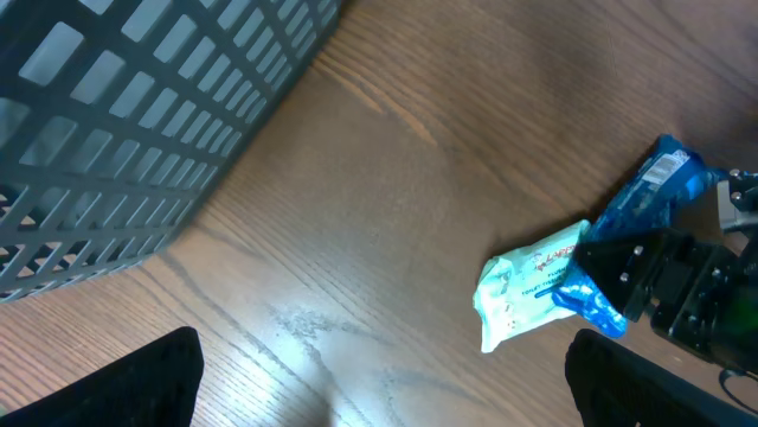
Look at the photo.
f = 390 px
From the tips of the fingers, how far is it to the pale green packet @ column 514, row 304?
roughly 26.1 cm
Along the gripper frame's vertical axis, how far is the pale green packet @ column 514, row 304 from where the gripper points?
Go 14.0 cm down.
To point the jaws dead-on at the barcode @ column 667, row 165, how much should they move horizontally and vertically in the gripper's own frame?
The gripper should go 24.6 cm to the right and 3.4 cm down.
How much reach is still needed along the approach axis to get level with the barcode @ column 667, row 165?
Looks like 24.3 cm.
